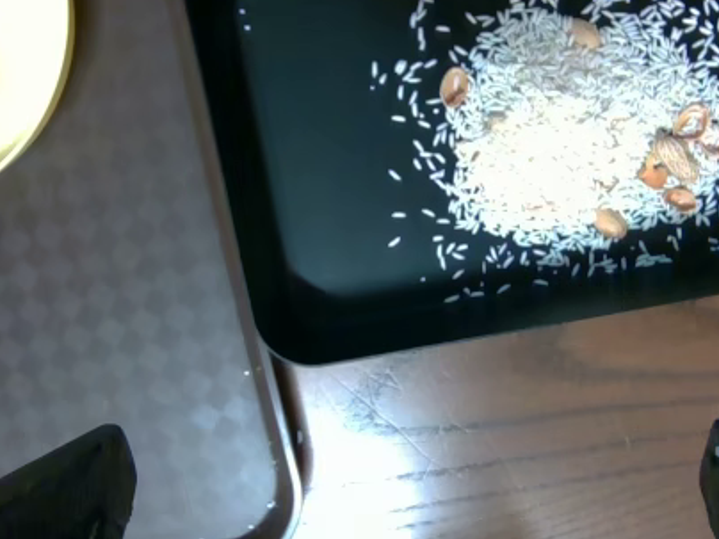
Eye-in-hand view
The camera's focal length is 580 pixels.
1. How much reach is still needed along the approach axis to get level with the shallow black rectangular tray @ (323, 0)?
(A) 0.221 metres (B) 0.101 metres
A
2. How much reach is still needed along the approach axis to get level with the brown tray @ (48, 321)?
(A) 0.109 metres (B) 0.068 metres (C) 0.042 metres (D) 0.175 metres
D
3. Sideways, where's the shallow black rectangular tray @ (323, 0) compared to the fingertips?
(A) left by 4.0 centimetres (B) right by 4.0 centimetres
A
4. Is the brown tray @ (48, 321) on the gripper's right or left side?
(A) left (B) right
A
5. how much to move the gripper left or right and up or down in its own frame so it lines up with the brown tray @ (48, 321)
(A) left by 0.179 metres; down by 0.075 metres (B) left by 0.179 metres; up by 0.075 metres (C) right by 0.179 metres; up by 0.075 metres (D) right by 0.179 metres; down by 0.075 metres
A
